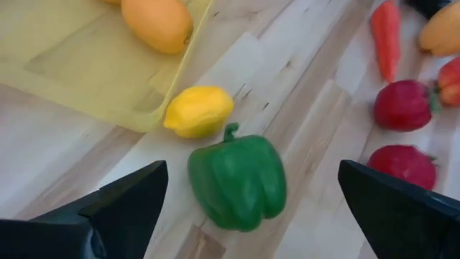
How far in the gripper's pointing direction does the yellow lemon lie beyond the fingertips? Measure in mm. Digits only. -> 109
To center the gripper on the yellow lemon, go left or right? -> left
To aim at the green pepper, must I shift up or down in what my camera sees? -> down
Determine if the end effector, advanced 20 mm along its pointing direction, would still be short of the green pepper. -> yes
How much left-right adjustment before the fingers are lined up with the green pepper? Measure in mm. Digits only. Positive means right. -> -6
